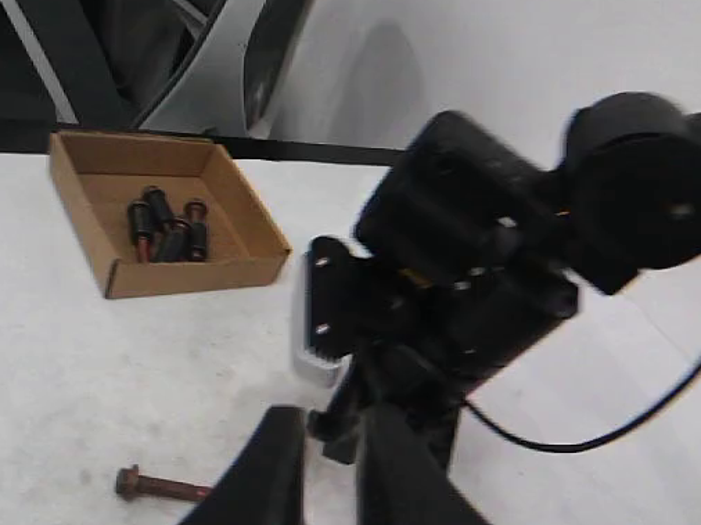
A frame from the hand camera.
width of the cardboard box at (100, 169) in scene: 15.8cm
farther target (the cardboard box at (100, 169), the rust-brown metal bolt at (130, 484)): the cardboard box
